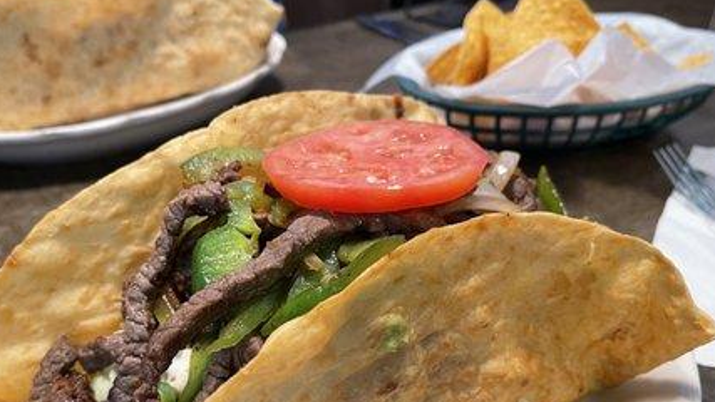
**Question:** Where along the depth axis is the basket of tortilla chips near column 523, row 41, counting from the camera (m)?
**Answer:** 0.745

**Question:** Can you tell if the white oval plate near column 87, row 129 is more than 0.39 m away from the camera?
**Answer:** yes

**Question:** Determine whether the sliced tomato near column 375, row 166 is positioned at a distance of less than 0.8 m from the camera.
**Answer:** yes

**Question:** Measure the straight-line distance from the basket of tortilla chips near column 523, row 41 to the white oval plate near column 87, row 129. [m]
**Answer:** 0.269

**Question:** Let me know whether the spot at pixel column 225, row 181 is farther from the camera than 0.3 m.
**Answer:** yes

